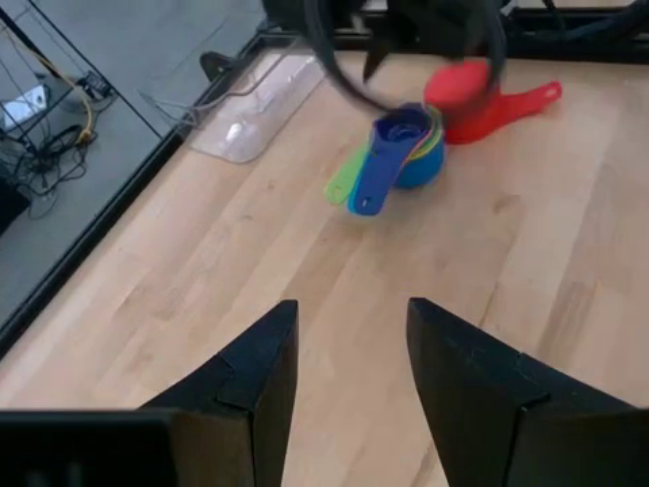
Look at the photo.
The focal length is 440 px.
**Question:** What's the distance to the spot at pixel [65, 138] from the camera position? Tell me briefly.
**Answer:** 99.3in, roughly.

**Question:** Give me the range from the camera to the spot at pixel [404, 236]. Tell me briefly.
**Answer:** Looks like 17.4in.

**Question:** From where this photo was taken, how far away is the spot at pixel [222, 57]? Tell me briefly.
**Answer:** It's 27.6in away.

**Question:** I need to know which of the spot at pixel [239, 161] and the spot at pixel [295, 317] is farther from the camera. Tell me briefly.
**Answer:** The spot at pixel [239, 161] is more distant.

**Question:** Please tell me the depth of the spot at pixel [621, 57] as seen from the camera. Tell me briefly.
**Answer:** It's 18.9in away.

